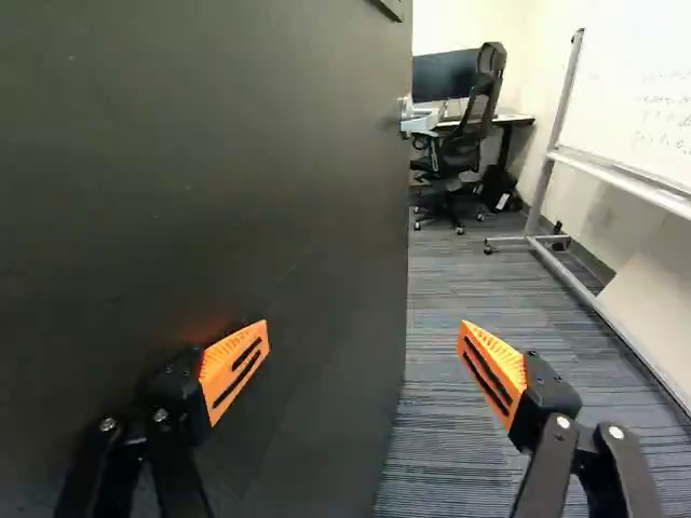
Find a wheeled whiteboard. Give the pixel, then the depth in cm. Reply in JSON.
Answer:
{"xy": [637, 118], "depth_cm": 96.4}

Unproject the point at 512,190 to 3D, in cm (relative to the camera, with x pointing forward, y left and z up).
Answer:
(249.6, -154.9, 79.3)

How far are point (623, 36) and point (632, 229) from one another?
35.25 inches

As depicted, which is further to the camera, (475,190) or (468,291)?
(475,190)

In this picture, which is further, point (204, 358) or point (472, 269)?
point (472, 269)

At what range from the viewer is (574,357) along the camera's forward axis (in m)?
1.140

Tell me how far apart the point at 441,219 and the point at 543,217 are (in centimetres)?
82.8

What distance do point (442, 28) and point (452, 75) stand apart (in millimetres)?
545

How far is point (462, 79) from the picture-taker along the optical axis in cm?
223.6

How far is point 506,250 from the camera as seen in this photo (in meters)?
1.915

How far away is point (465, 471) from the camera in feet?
2.745

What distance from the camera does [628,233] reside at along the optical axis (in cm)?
134.6

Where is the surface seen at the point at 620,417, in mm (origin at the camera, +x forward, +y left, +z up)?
(921, -995, -544)

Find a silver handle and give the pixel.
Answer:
(407, 116)

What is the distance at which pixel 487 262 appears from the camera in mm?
1817

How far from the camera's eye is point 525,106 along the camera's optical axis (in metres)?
2.358

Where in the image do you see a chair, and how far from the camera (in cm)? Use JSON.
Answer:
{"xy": [470, 118], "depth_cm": 181.8}

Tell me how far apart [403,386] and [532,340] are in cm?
69.4

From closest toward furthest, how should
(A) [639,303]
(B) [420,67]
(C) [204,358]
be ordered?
(C) [204,358] < (A) [639,303] < (B) [420,67]

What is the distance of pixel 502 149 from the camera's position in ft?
8.807
